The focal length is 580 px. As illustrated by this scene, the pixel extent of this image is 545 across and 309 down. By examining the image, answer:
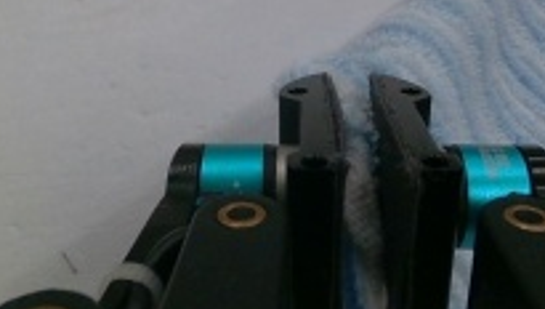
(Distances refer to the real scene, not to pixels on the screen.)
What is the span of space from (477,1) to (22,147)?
128 millimetres

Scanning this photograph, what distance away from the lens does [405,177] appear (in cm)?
8.2

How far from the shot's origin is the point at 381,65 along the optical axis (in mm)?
133

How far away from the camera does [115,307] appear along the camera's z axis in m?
0.063

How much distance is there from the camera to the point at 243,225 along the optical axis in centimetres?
7.0

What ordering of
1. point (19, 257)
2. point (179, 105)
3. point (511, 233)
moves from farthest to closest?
point (179, 105), point (19, 257), point (511, 233)

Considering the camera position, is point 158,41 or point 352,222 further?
point 158,41

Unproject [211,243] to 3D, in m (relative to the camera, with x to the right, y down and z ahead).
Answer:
(-0.007, 0.010, 0.067)

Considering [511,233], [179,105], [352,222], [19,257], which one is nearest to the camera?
[511,233]

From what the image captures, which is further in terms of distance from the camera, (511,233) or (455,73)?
(455,73)

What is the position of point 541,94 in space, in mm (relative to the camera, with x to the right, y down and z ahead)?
(75, -17, 158)

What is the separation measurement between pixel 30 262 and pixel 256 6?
88mm

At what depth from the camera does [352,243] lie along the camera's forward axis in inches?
3.64

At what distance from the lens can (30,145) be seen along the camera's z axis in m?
0.126

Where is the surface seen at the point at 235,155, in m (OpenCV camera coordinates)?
(-0.005, 0.000, 0.084)

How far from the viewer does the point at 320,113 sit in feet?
0.296

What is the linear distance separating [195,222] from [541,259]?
0.040 metres

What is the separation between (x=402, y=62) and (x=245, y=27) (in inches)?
1.73

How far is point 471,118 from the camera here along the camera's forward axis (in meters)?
0.141

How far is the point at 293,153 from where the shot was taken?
83 mm

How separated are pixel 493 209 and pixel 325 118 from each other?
0.029 meters

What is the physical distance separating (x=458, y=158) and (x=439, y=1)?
95 mm
